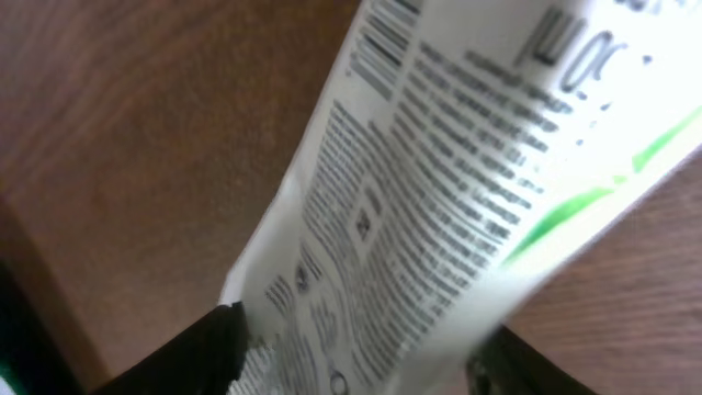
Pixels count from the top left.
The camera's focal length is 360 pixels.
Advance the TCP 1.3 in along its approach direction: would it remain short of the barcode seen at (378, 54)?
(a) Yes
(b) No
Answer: (b) No
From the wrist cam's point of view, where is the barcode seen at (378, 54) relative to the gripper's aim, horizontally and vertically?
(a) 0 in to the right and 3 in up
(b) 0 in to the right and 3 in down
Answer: (a) 0 in to the right and 3 in up
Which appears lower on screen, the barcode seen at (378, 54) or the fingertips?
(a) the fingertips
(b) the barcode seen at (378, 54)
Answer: (a) the fingertips
